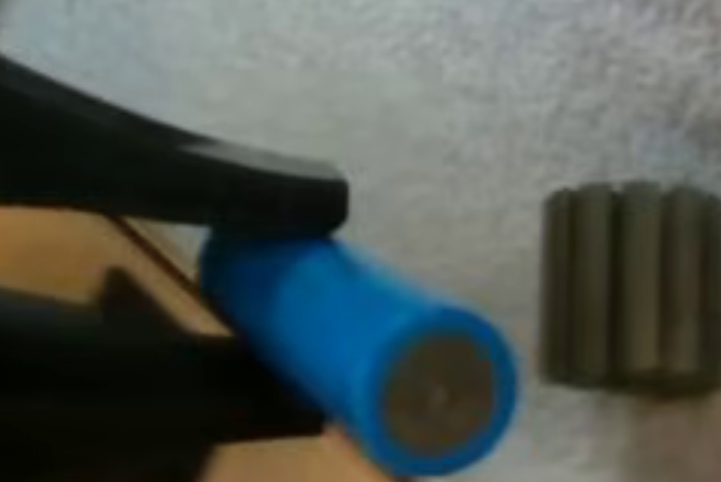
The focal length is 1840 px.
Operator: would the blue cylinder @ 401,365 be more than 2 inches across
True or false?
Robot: false
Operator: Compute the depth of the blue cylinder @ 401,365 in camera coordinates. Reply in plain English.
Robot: The blue cylinder @ 401,365 is at a depth of 19.0 centimetres.
